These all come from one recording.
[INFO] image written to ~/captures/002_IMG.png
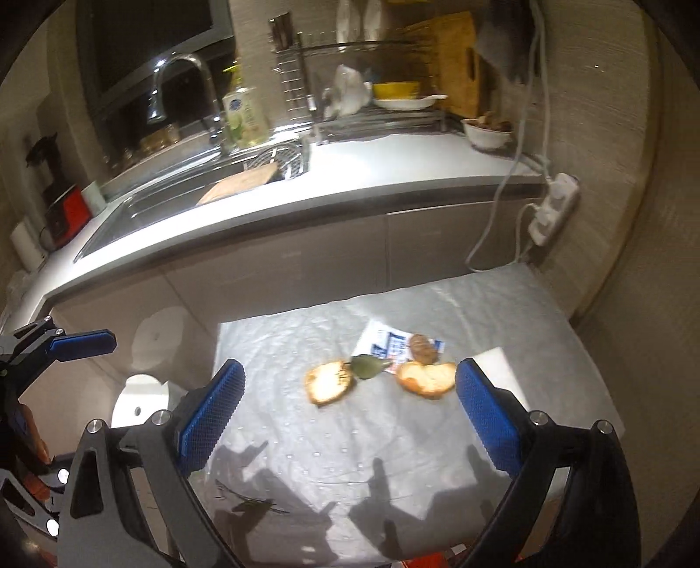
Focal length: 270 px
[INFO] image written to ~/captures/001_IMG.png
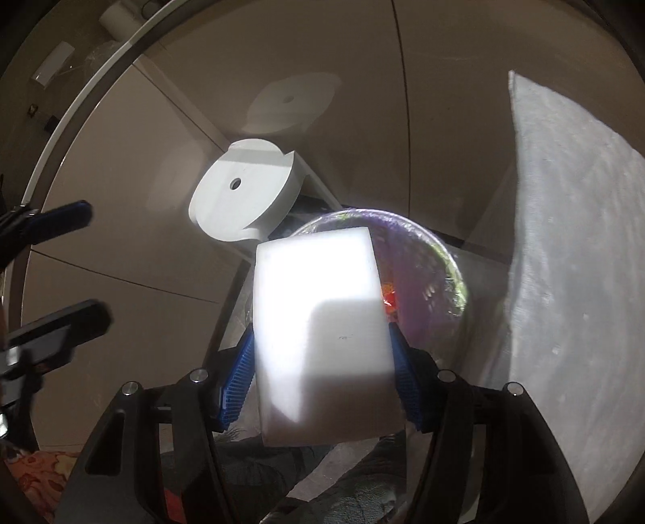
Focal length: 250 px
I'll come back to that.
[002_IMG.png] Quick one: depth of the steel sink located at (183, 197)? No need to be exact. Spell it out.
Seven hundred eighty-one millimetres

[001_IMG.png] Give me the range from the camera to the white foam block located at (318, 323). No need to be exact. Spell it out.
One hundred three millimetres

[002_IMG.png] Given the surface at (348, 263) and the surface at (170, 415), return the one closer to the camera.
The surface at (170, 415)

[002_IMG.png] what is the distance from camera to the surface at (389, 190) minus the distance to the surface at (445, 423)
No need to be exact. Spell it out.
One hundred twenty-four millimetres

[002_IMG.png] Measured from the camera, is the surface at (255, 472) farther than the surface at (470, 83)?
No

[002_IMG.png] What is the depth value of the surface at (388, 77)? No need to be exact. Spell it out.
Six hundred ninety-four millimetres

